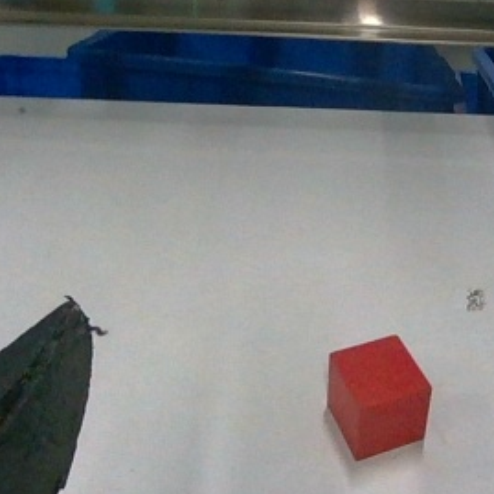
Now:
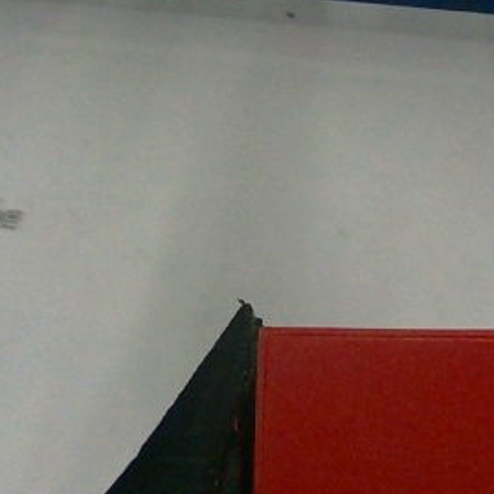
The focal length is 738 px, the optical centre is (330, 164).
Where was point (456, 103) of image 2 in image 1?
[139, 166]
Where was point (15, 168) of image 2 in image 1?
out of view
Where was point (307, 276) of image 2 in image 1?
out of view
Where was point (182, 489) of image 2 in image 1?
on the gripper
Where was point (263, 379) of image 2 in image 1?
on the gripper
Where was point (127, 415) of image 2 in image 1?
out of view
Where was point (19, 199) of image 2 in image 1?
out of view
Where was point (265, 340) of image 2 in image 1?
on the gripper
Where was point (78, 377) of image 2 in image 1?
out of view
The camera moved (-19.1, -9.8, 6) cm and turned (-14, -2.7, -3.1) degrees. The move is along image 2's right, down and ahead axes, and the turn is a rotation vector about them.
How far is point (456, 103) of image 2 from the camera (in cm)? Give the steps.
Match in image 1: (139, 166)
Lens distortion: small
With the camera's turn undone = (139, 166) rotated by (14, 2.7, 3.1) degrees = (176, -27)
Shift in x = 176 - 456 = -280 px
Pixels from centre = 176 - 330 = -154 px
Depth = (focal length * move right - pixels from centre * move ahead) / shift = (738 * (-19.1) - (-154) * 6) / (-280) = (-14095.8 - (-924)) / (-280) = -13171.8 / (-280) = 47.0 cm
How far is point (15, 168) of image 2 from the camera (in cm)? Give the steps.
Match in image 1: out of view, so can't triangulate
Depth by eye ≈ 41.0 cm
